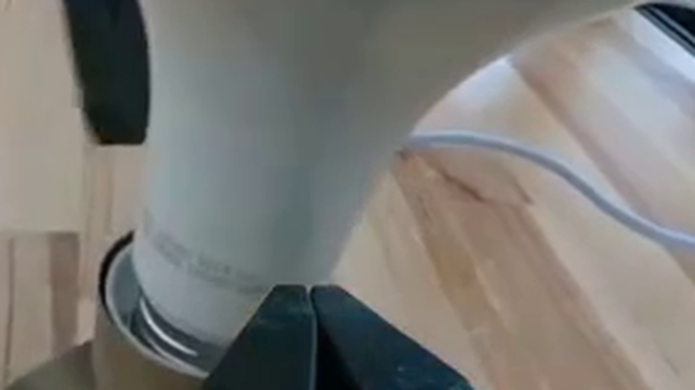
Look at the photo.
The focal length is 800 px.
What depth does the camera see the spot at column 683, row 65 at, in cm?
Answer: 49.8
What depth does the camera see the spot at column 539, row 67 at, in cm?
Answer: 44.7
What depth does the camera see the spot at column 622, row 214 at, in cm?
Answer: 34.1
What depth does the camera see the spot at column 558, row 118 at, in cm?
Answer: 39.8
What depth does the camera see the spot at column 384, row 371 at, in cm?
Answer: 7.9
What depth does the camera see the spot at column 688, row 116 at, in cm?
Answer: 43.6
